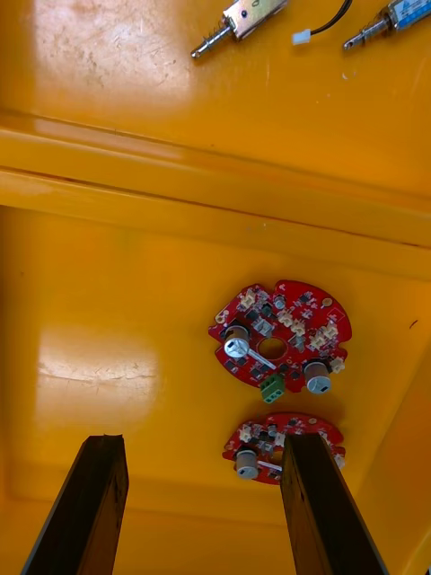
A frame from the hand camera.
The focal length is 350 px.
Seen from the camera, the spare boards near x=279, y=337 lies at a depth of 0.238 meters.
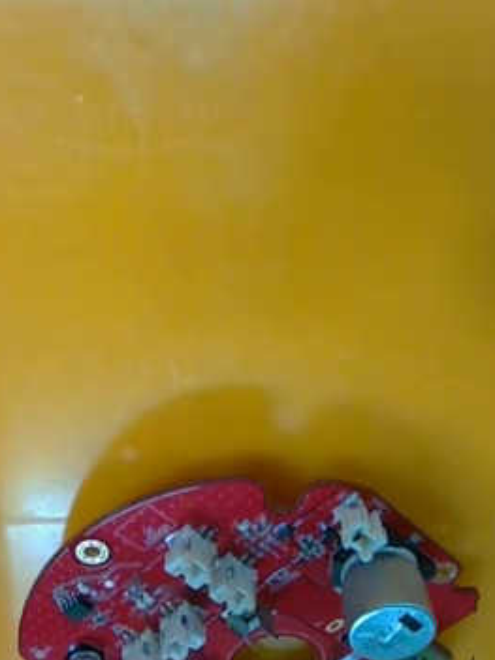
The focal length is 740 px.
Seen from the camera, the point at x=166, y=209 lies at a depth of 0.129 meters.
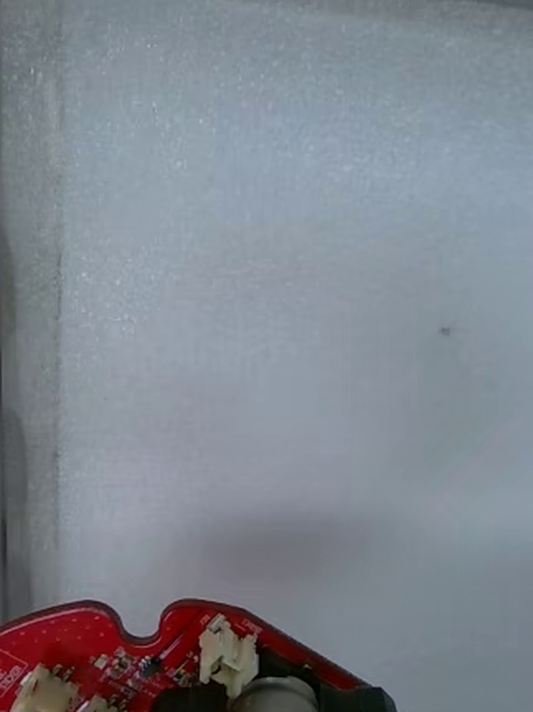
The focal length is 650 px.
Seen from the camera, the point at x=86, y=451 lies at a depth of 0.169 meters.
